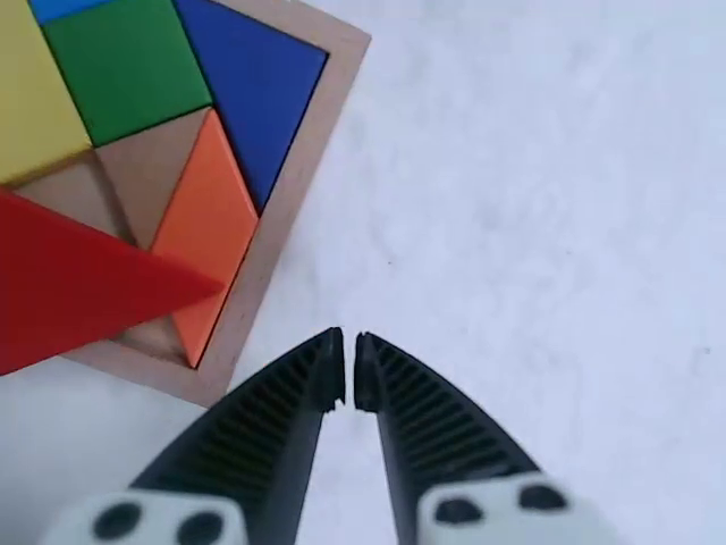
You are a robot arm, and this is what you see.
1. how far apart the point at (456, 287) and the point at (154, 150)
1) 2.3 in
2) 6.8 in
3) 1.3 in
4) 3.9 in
4
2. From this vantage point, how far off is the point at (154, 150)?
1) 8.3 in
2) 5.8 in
2
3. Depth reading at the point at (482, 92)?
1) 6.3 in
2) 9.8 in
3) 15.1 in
1
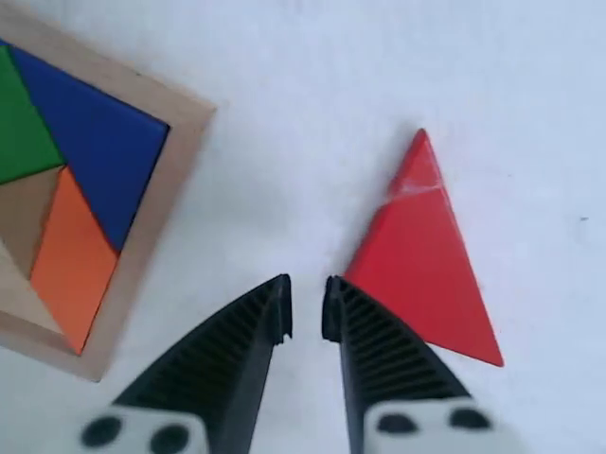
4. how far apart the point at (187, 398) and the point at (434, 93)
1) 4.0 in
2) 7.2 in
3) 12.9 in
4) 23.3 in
1
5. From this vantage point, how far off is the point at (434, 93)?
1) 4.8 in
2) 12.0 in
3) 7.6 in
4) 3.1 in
1
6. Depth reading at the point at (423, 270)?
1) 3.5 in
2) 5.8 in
2
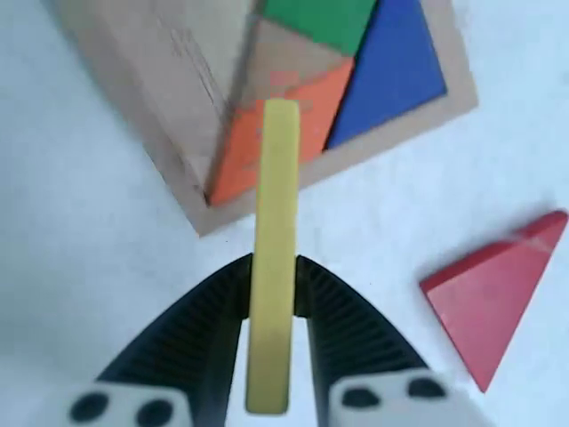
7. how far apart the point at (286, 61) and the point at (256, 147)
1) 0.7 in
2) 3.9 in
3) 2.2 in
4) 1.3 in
4
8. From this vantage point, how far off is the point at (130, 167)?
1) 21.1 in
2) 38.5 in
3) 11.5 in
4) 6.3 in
4
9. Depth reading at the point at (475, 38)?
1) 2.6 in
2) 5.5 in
2
